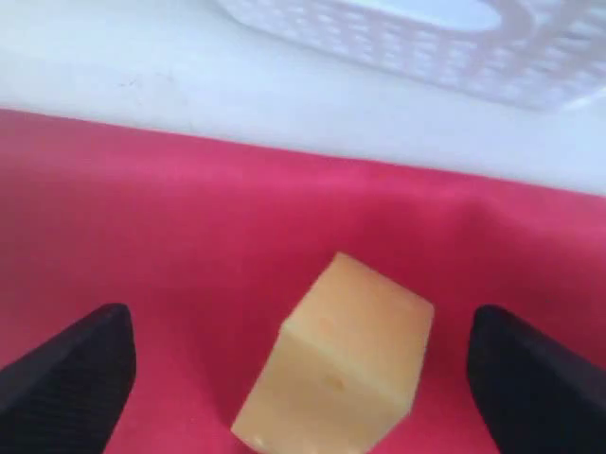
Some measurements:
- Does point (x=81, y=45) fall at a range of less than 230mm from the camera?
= yes
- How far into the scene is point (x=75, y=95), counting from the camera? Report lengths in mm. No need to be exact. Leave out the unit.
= 170
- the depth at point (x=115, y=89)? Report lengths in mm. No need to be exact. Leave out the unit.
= 167
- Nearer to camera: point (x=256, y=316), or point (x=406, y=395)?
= point (x=406, y=395)
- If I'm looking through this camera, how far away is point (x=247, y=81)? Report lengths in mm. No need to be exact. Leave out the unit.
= 156
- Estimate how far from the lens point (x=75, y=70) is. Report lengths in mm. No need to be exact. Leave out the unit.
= 171
